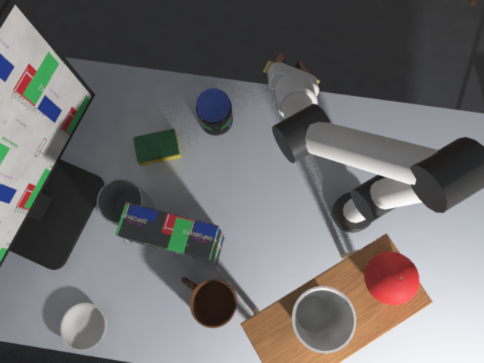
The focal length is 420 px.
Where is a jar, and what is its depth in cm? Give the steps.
Pixel: (214, 112)
Edge pixels: (214, 88), (214, 134)
Span in pixels = 134 - 88 = 46 px
Actual span: about 10.3 cm
Depth = focal length * actual span / span in pixels = 420 * 10.3 / 46 = 94.0 cm
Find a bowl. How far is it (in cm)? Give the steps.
Pixel: (83, 327)
Edge pixels: (83, 302), (83, 350)
Span in pixels = 350 - 302 = 48 px
Actual span: about 9.2 cm
Depth = focal length * actual span / span in pixels = 420 * 9.2 / 48 = 80.5 cm
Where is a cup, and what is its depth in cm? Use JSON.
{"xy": [324, 319], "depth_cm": 63.6}
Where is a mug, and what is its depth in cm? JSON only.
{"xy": [212, 302], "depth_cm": 86.6}
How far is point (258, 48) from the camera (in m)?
1.93
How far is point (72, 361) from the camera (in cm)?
162.9
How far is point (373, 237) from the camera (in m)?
0.90
